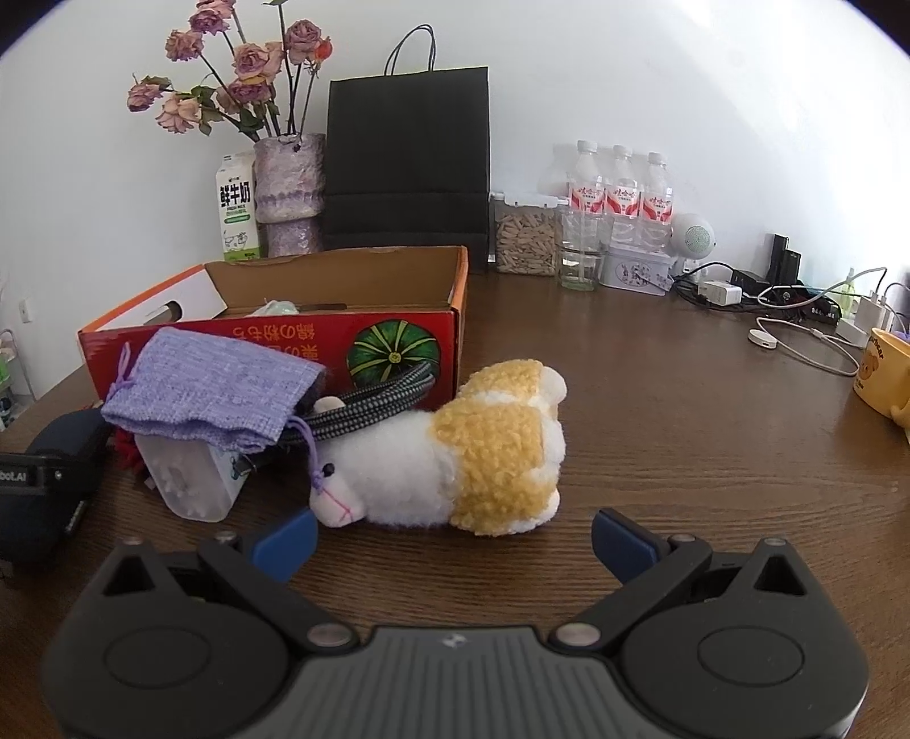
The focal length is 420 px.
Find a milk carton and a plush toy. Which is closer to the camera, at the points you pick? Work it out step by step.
Milk carton: pixel (235, 175), depth ≈ 58.6 cm
Plush toy: pixel (475, 465), depth ≈ 16.3 cm
Depths: 16.3 < 58.6
Closer: plush toy
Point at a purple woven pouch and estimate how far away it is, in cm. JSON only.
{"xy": [228, 393], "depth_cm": 17.0}
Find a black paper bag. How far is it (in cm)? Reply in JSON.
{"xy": [405, 140], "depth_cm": 53.7}
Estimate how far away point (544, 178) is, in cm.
63.6
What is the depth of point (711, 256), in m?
0.649
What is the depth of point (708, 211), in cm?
61.2
